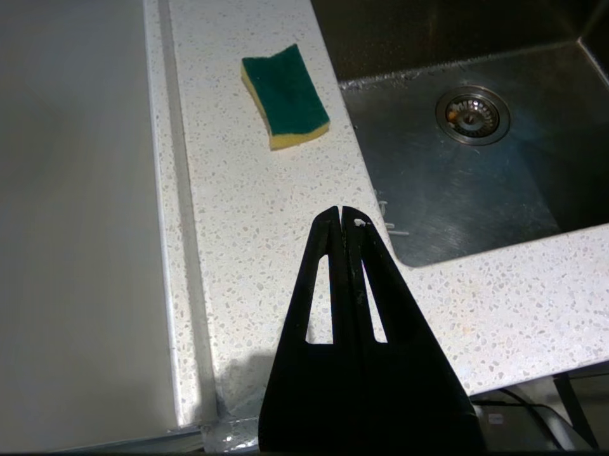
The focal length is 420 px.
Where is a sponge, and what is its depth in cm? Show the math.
Position in the image: (278, 81)
Edges: (258, 107), (313, 84)
Span in pixels = √((313 − 258)² + (107 − 84)²) = 60 px
True span ≈ 5.5 cm
Depth = focal length × true span ÷ span in pixels = 420 × 5.5 ÷ 60 = 38.5 cm
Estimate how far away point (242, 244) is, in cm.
33.6
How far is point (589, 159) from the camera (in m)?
0.644
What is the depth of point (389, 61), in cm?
67.7
